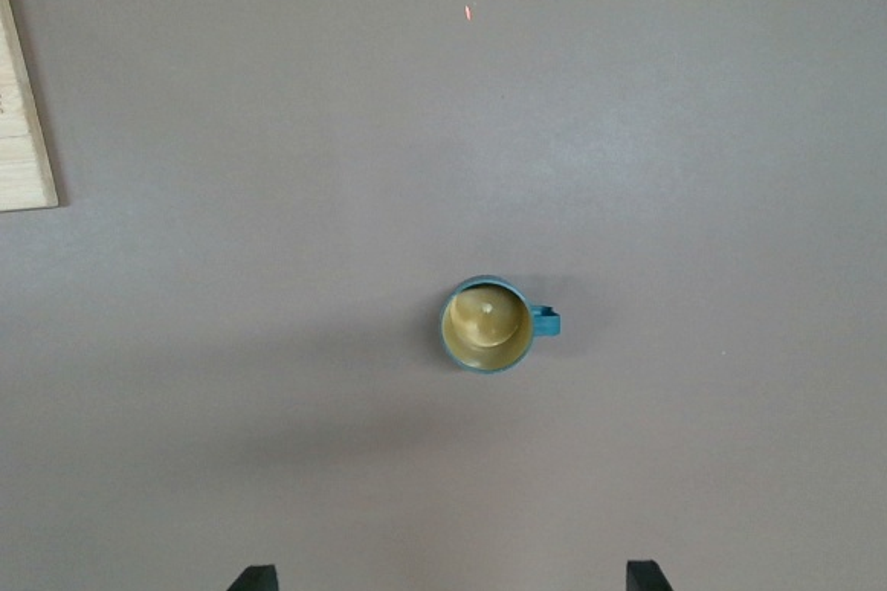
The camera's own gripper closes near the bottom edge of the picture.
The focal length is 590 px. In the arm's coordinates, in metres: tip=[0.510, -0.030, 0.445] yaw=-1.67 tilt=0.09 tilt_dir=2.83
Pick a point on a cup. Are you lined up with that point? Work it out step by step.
Cup: pixel (490, 324)
Where the gripper would land: (485, 328)
Offset right in the image ~ 0.006 m
Offset up in the image ~ 0.004 m
Image right, in the arm's axes = (cos(yaw), sin(yaw)) = (cos(-1.67), sin(-1.67)) = (-0.099, -0.995)
Image up, in the arm's axes = (-sin(yaw), cos(yaw)) = (0.995, -0.099)
Move = offset right * image right + offset up * image up = 0.006 * (-0.099, -0.995) + 0.004 * (0.995, -0.099) = (0.003, -0.006) m
Target = tip + move = (0.510, -0.030) + (0.003, -0.006) = (0.513, -0.036) m
Distance to move = sqrt(0.003**2 + (-0.006)**2) = 0.007 m
Lined up (within 0.02 m)? 0.007 < 0.02, so yes
